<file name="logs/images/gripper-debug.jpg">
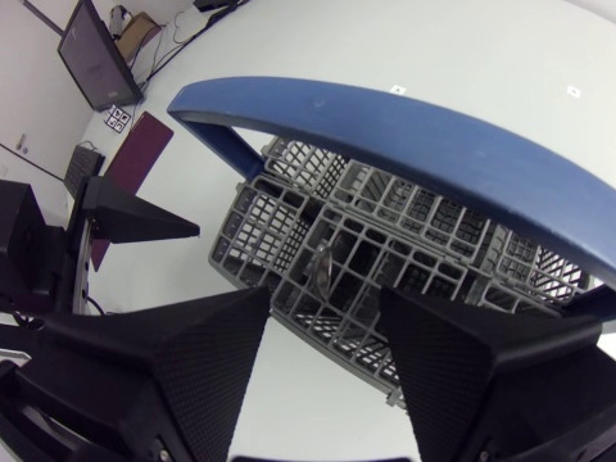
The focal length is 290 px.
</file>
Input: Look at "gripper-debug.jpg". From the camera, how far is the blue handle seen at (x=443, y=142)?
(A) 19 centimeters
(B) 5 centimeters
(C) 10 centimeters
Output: B
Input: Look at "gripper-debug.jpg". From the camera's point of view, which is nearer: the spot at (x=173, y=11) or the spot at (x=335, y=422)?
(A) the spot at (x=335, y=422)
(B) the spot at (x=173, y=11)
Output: A
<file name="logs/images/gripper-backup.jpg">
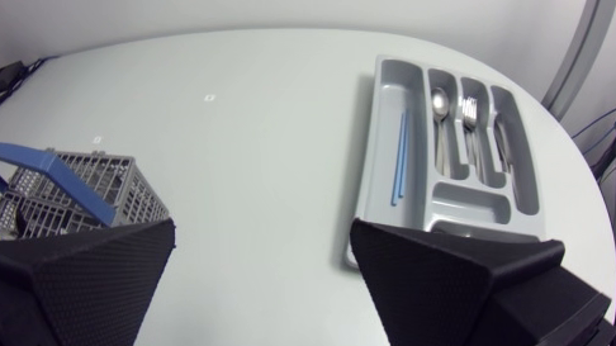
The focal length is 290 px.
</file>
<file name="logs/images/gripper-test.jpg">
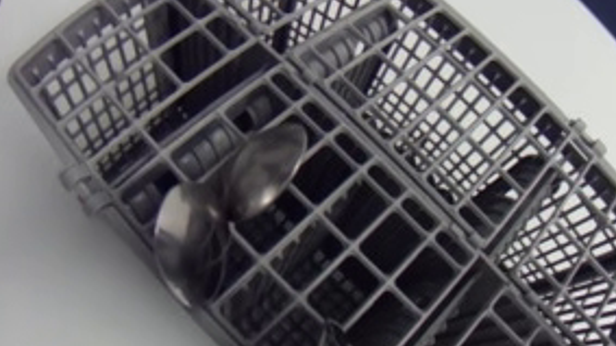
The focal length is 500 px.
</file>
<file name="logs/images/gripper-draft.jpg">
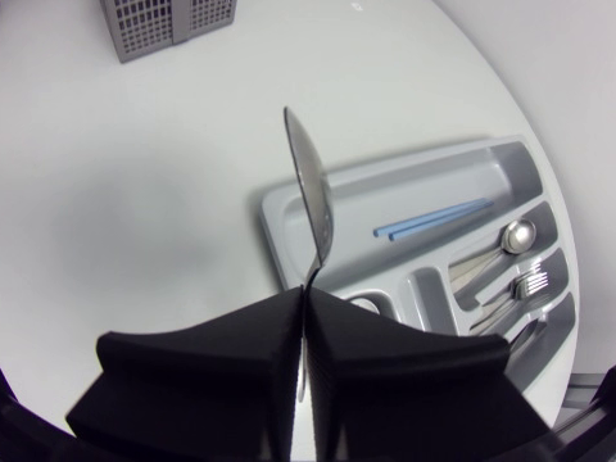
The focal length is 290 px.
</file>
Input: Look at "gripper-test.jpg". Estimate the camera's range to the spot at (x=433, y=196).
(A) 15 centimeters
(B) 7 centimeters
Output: A
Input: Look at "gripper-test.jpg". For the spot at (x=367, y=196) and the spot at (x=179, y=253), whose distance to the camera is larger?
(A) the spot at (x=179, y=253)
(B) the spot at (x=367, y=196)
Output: B
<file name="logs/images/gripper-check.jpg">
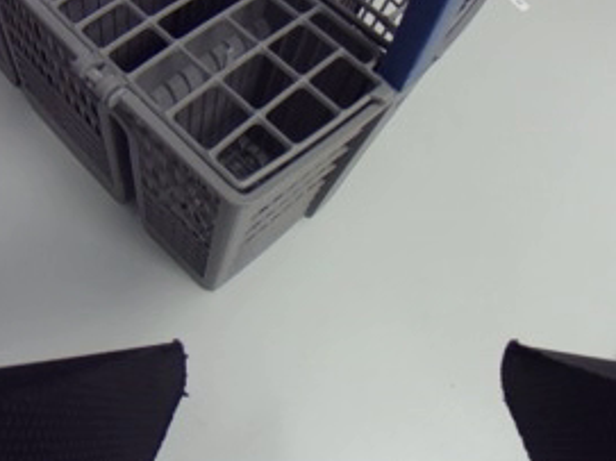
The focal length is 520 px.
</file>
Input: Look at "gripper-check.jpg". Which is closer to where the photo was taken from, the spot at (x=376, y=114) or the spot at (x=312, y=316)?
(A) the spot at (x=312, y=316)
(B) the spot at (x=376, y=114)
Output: B
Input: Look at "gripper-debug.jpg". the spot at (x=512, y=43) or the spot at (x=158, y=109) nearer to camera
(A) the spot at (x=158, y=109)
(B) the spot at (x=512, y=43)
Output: B
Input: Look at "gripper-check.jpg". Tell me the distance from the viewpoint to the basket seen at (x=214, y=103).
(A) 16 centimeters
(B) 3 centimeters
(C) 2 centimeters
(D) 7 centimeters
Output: A
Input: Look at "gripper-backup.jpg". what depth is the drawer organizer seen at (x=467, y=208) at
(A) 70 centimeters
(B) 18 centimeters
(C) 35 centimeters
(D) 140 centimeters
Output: C
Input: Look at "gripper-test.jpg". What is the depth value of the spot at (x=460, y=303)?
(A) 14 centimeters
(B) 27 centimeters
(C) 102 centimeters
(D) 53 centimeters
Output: A
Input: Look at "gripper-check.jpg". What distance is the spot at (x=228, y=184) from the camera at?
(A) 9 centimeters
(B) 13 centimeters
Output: B
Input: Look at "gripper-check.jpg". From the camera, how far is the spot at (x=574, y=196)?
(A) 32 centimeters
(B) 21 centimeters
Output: A
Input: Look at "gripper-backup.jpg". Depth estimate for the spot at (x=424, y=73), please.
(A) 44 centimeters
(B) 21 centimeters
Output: A
